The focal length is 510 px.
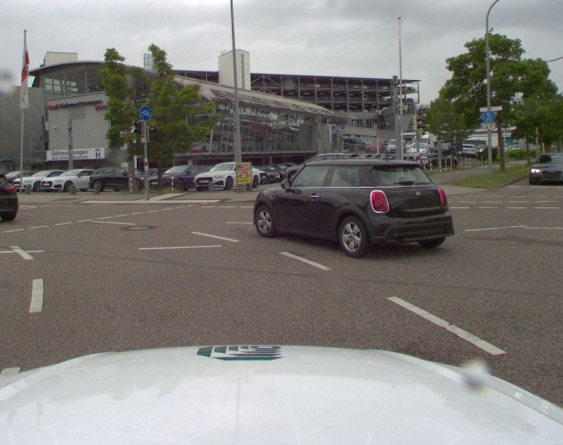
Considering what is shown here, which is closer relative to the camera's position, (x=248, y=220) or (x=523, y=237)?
(x=523, y=237)

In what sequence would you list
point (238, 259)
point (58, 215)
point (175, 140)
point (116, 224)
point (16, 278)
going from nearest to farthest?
point (16, 278) < point (238, 259) < point (116, 224) < point (58, 215) < point (175, 140)

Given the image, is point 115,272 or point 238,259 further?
point 238,259

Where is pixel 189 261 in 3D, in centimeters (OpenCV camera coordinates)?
(-136, 53, 741)

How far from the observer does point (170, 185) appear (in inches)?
926

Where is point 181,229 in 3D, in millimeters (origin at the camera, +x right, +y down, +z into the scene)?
(-2192, 139, 10949)

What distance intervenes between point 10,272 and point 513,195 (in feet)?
54.4

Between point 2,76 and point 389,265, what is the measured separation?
28118 mm

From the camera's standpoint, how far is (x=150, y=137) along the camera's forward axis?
779 inches

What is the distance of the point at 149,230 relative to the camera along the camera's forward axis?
10.9m

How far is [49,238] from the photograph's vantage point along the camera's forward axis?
10061 millimetres

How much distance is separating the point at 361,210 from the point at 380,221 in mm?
367

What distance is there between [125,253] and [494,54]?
27759mm

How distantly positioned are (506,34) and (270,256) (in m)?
26.1

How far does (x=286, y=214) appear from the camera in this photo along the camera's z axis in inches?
357

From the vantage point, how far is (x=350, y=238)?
7881 millimetres

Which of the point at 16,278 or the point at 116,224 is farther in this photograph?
the point at 116,224

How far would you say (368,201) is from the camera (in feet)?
23.8

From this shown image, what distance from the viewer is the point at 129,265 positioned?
722 centimetres

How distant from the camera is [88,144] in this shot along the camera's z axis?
48.5 m

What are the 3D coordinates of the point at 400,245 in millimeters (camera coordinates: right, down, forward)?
(1853, 329, 8519)

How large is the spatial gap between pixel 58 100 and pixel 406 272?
51193 mm

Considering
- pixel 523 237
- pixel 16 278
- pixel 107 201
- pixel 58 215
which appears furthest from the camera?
pixel 107 201
